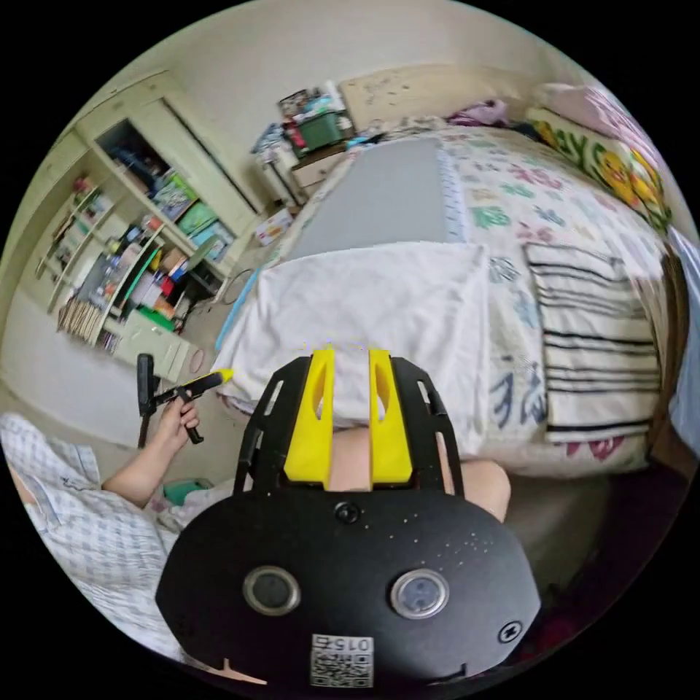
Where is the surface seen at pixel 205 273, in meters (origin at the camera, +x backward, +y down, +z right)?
(-1.589, -0.779, -1.387)

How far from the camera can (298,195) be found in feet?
5.270

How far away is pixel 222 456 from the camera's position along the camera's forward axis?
99.0 cm

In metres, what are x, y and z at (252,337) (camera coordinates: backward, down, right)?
(-0.424, -0.037, -0.218)

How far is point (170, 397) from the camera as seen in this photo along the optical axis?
0.982ft

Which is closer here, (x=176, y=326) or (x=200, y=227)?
(x=200, y=227)

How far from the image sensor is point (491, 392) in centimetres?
24.2

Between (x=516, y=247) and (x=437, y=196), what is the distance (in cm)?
28.0

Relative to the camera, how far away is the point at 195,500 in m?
0.243

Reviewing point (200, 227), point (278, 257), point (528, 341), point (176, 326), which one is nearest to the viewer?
point (528, 341)

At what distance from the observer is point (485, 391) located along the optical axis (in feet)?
0.806

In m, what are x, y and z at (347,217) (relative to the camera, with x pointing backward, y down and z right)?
(-0.528, -0.402, -0.011)

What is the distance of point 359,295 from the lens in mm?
341

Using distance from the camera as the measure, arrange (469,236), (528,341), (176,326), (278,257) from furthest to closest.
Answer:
(176,326)
(278,257)
(469,236)
(528,341)

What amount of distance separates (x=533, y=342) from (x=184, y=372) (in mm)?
2200

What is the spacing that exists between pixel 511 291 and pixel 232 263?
7.881 ft

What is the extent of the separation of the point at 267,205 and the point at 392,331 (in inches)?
109.93

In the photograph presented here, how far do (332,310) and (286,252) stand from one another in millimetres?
381

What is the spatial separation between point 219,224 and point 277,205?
86.4 cm

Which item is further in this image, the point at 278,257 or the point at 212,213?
the point at 212,213

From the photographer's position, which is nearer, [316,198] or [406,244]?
[406,244]

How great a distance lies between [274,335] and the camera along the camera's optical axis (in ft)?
1.289

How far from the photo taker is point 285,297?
0.430 meters
